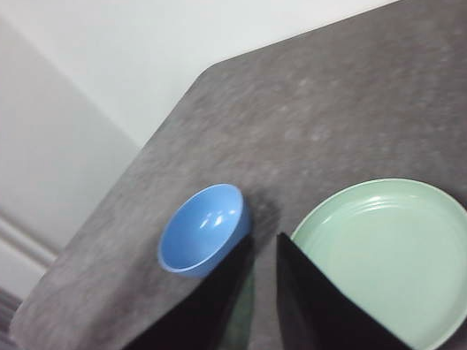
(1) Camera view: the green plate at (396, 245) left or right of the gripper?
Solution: right
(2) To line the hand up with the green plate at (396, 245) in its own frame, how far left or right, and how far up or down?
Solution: right by 0.132 m, down by 0.160 m
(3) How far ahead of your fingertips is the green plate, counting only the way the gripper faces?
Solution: 0.234 m
